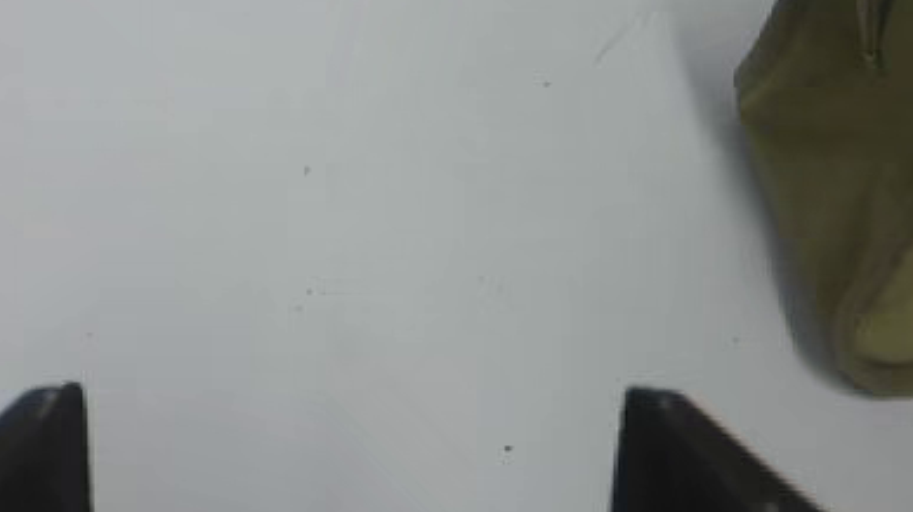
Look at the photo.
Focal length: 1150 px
1. depth of the bag @ (909, 81)
(in inches) Round it.
About 16 inches from the camera.
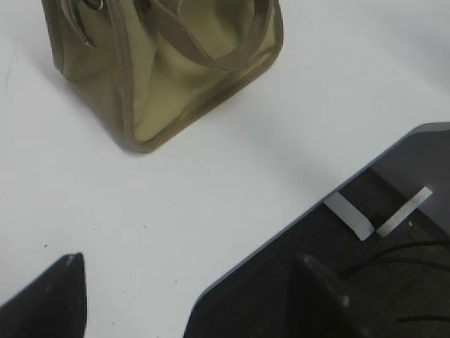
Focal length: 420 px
2. depth of the bag @ (153, 52)
(in inches) Round it.
About 15 inches from the camera.
